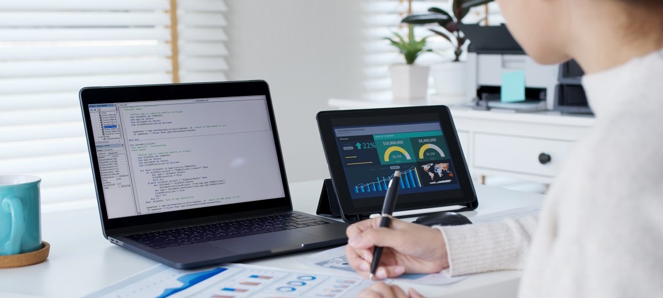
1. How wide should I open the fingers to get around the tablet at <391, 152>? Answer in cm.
21.5 cm
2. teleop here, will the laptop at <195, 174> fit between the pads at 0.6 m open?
Yes
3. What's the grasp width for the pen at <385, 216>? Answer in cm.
1.2 cm
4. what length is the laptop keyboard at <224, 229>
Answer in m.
0.267 m
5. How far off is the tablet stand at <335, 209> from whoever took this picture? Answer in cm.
157.0 cm
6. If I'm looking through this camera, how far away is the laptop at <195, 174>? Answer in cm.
151.3 cm
